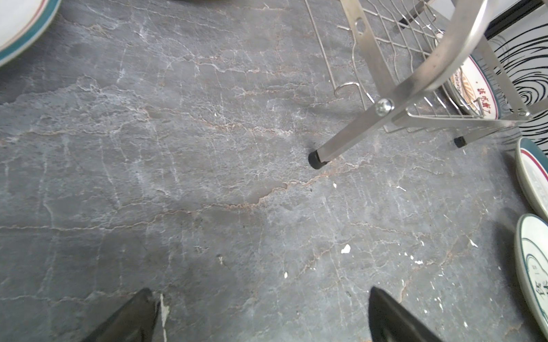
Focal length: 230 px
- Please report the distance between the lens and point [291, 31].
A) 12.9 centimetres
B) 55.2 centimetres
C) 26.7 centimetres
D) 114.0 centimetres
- C)
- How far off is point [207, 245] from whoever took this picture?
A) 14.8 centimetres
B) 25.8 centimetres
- A)
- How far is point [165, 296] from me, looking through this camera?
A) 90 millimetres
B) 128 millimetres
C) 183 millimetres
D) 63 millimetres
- B)
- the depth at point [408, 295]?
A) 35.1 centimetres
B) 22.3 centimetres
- B)
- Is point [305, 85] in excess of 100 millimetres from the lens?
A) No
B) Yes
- B)
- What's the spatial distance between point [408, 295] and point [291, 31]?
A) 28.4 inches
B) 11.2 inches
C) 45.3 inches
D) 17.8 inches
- B)
